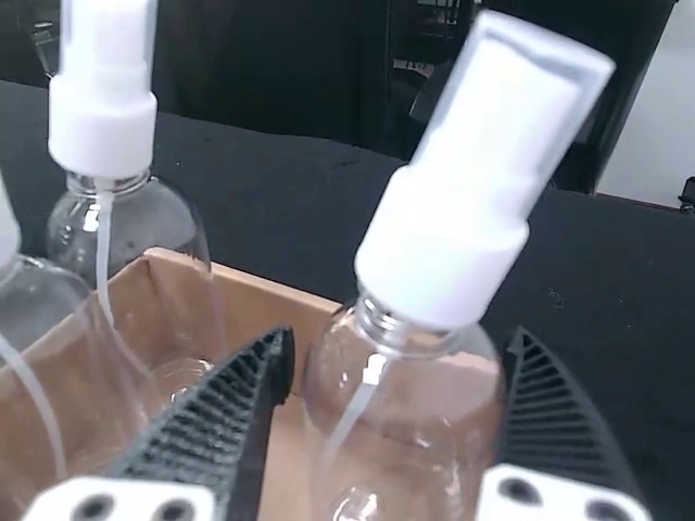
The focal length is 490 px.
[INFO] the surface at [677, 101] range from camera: 1.4 m
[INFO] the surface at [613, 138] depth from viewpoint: 1.5 m
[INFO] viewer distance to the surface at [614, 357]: 0.2 m
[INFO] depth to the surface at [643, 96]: 1.5 m
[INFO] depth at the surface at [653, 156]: 1.5 m
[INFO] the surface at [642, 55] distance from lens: 1.4 m
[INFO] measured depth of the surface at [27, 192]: 0.3 m
